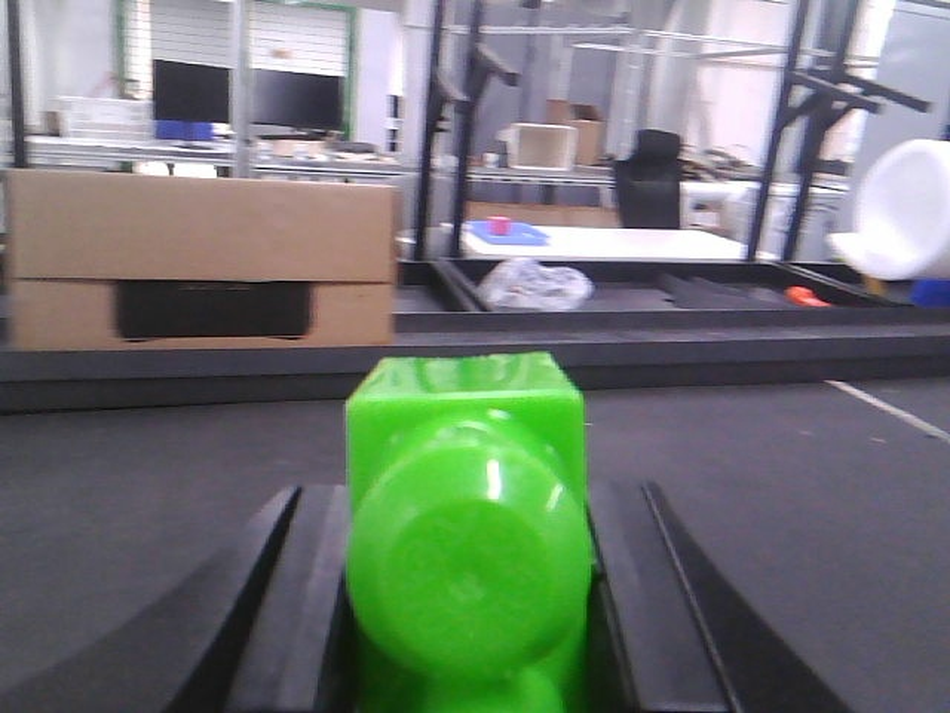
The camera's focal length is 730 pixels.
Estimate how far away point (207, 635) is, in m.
0.079
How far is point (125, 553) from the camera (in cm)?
64.7
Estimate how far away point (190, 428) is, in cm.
87.7
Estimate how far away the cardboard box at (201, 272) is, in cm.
90.2
